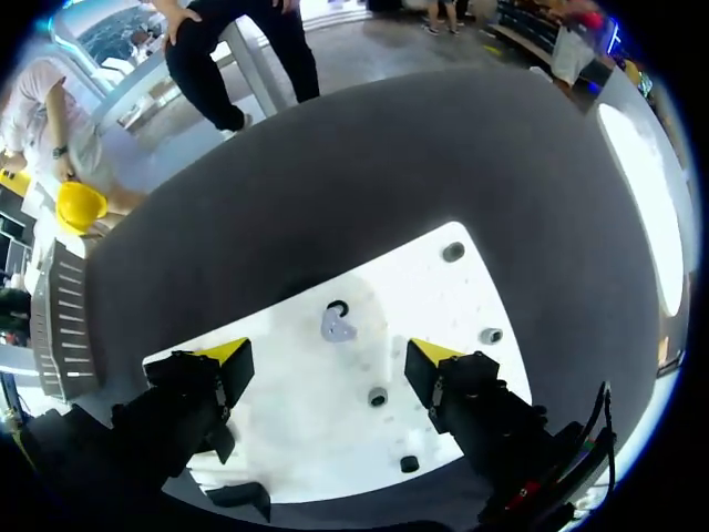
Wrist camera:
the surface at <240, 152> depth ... 19.4 cm
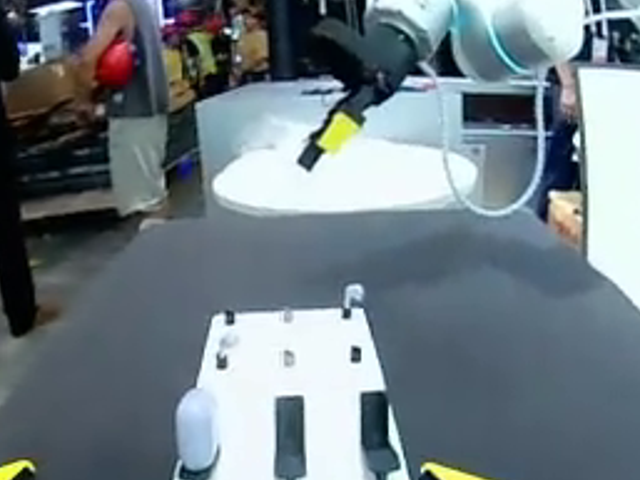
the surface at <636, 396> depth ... 38.3 cm
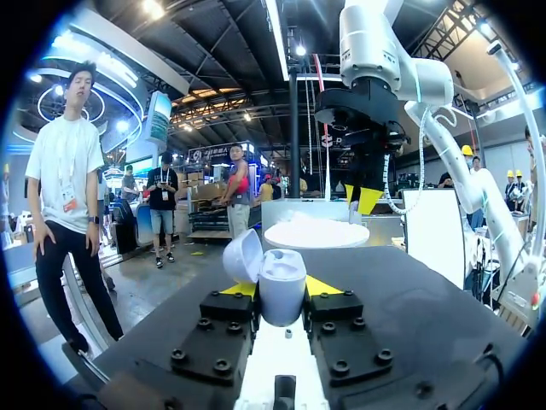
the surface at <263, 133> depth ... 582.5 cm
